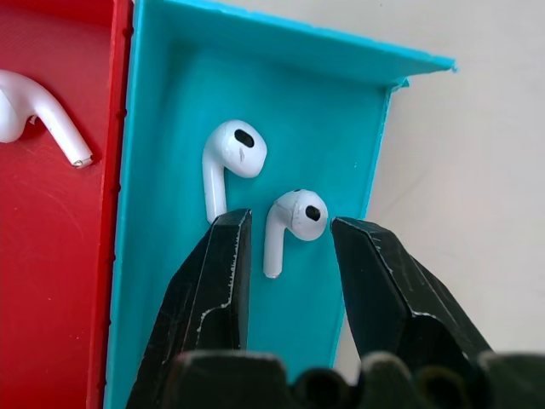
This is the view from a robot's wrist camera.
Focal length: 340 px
Query: Give the depth of the earbud @ 295,213 relative to the camera. In mm, please.
Result: 104 mm, roughly.
Query: If you stretched a string from the spot at 27,77 straight to the earbud @ 295,213, how long would it be? In mm, please.
Result: roughly 84 mm
Query: Quick one: depth of the spot at 361,80? In mm, please.
Result: I'd say 107 mm.
Query: What distance separates the spot at 60,259 from the camera? In mm, please.
Result: It's 103 mm away.
Query: At what distance from the camera does the spot at 44,156 appear? In mm, please.
Result: That's 97 mm.
